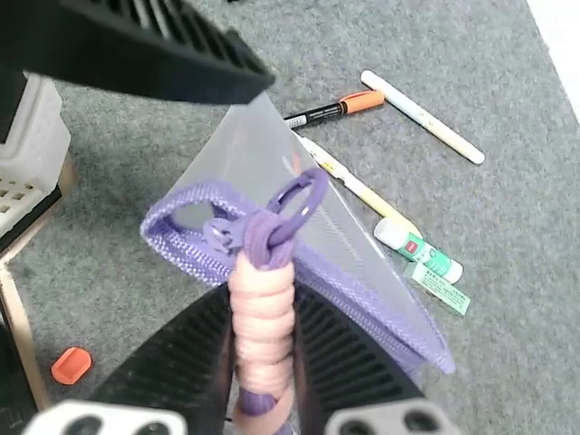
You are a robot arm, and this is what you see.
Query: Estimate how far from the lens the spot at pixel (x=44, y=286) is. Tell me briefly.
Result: Roughly 0.261 m from the viewpoint.
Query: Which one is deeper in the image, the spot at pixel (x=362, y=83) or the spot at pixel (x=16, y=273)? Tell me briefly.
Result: The spot at pixel (x=362, y=83).
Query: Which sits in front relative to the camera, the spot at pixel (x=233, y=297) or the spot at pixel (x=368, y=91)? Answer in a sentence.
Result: The spot at pixel (x=233, y=297) is closest.
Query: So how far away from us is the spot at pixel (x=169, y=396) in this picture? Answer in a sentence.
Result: The spot at pixel (x=169, y=396) sits about 0.081 m away.
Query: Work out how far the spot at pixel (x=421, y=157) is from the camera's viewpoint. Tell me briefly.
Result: About 0.375 m.
